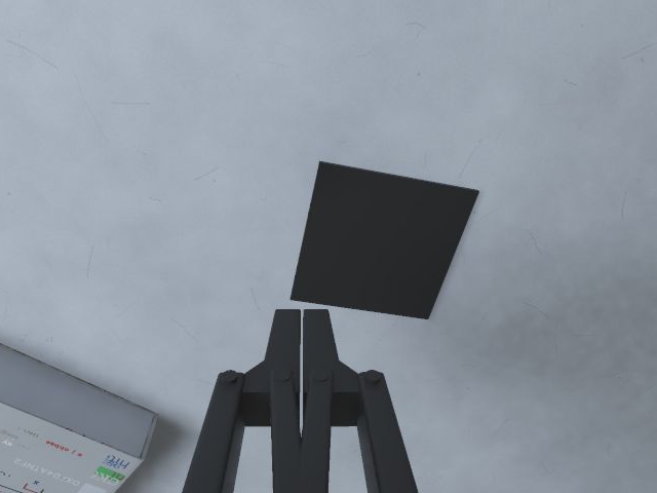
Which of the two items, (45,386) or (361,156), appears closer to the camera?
(361,156)

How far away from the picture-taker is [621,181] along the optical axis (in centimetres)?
23.2

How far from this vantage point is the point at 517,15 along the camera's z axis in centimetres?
19.2

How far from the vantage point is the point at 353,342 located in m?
0.273

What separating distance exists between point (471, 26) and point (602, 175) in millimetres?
100

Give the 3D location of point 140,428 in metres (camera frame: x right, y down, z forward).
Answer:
(-0.115, 0.111, 0.279)

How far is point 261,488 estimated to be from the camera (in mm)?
336

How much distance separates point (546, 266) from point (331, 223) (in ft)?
0.399

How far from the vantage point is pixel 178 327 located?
260mm

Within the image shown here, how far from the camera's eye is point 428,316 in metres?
0.264

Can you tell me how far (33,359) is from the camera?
10.38 inches

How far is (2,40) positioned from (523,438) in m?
0.371

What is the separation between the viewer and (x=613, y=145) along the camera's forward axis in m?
0.223

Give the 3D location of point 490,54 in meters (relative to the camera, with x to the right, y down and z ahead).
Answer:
(0.069, -0.082, 0.199)

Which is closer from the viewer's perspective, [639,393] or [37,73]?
[37,73]

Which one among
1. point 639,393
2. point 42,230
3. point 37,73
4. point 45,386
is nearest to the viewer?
point 37,73

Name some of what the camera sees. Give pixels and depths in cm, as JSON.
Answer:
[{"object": "book", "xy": [0, 421], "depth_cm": 24.1}, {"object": "tile", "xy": [379, 240], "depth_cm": 23.8}]

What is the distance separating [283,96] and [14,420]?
0.220 metres
